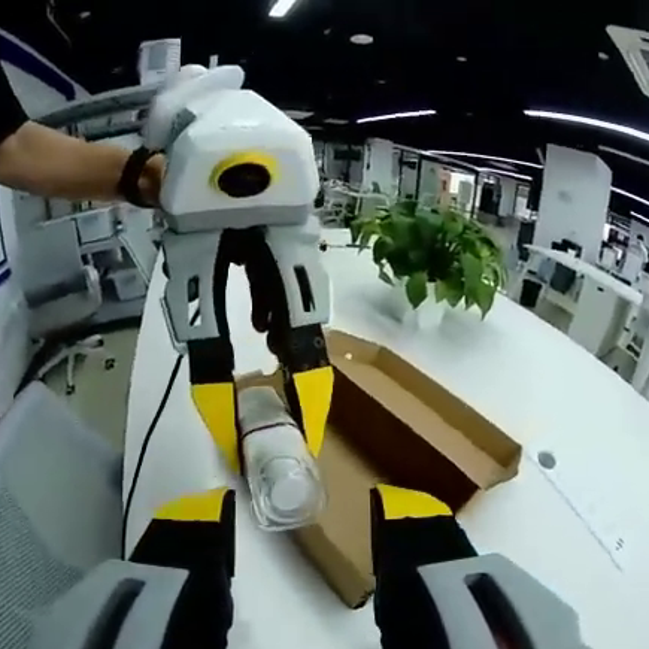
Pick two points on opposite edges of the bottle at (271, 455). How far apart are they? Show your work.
Physical size ≈ 2.8 cm
Edge pixels: (243, 462), (308, 448)
Size in the image = √((308 − 243)² + (462 − 448)²) = 66 px
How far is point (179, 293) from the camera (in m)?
0.149
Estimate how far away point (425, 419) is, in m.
0.441
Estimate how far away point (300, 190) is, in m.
0.131
